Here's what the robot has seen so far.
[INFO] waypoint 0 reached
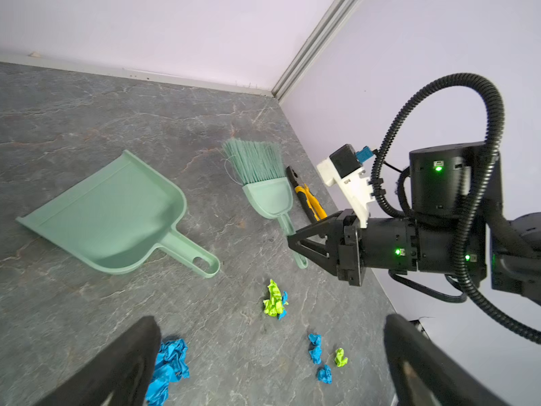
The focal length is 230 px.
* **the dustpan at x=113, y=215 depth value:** 29 centimeters
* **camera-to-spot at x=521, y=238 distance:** 20 centimeters
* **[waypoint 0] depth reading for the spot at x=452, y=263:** 23 centimeters
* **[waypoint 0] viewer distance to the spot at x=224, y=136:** 48 centimeters
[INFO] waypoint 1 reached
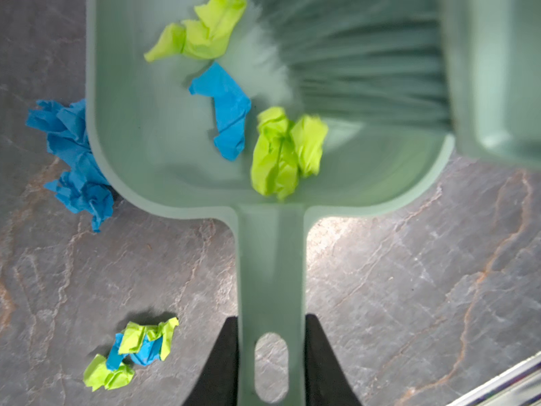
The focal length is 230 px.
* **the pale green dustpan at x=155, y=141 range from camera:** 11 centimeters
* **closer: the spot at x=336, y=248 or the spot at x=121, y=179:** The spot at x=121, y=179
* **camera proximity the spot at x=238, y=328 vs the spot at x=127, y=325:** The spot at x=238, y=328
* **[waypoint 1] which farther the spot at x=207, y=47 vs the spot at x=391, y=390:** The spot at x=391, y=390
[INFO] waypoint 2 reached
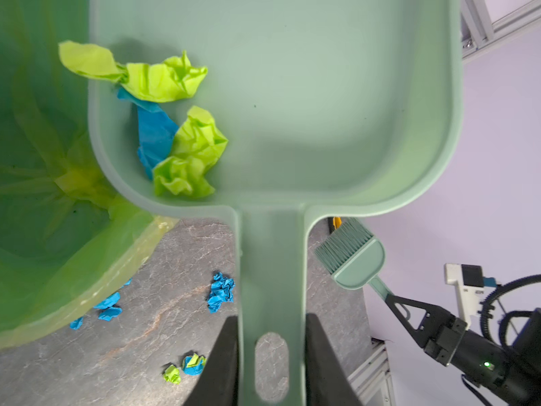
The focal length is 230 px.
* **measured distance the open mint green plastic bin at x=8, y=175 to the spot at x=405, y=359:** 98 centimeters
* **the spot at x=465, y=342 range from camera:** 33 centimeters
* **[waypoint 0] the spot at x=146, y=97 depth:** 40 centimeters
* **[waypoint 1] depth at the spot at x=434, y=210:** 14 centimeters
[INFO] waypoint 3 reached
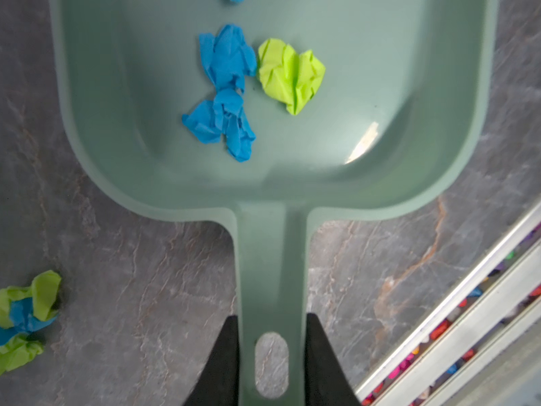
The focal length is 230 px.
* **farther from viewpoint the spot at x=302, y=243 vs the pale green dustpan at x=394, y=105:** The pale green dustpan at x=394, y=105
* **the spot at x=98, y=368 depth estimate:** 14 centimeters
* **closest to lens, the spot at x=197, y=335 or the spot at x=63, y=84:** The spot at x=63, y=84
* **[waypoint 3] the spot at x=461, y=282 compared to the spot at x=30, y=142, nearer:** The spot at x=30, y=142
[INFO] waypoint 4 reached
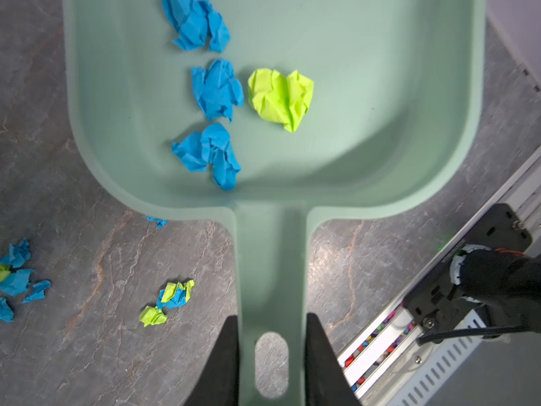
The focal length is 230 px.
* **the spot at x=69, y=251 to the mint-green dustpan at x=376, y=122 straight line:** 33 centimeters
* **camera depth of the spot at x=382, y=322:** 31 centimeters
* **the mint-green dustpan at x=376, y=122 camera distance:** 11 centimeters
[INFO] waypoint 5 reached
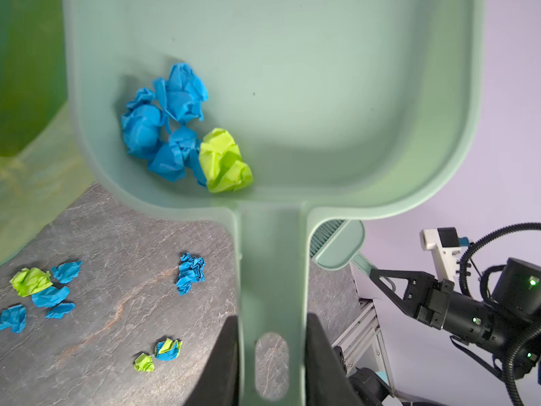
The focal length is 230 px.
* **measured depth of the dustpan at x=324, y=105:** 10 centimeters
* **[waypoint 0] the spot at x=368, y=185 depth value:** 28 centimeters
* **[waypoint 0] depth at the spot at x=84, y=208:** 28 centimeters
